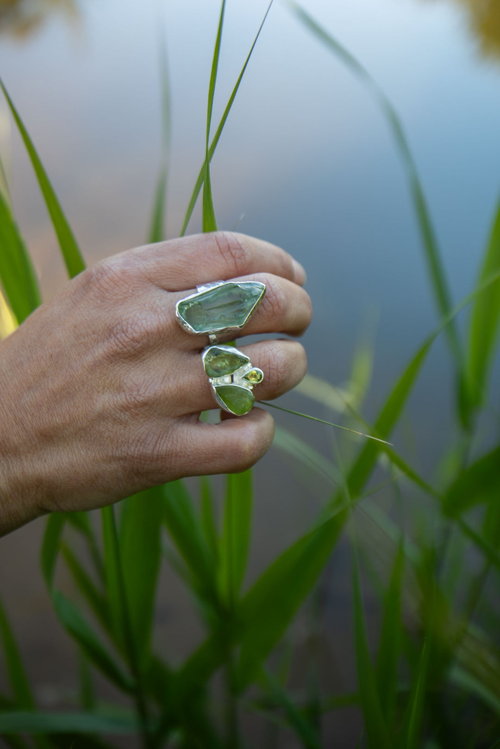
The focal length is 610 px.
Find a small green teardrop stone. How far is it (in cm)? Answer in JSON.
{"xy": [223, 361], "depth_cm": 20.5}
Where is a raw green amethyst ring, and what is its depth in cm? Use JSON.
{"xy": [220, 308], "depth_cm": 20.6}
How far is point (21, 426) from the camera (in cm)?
21.6
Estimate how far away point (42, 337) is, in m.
0.221
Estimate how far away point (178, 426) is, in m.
0.215
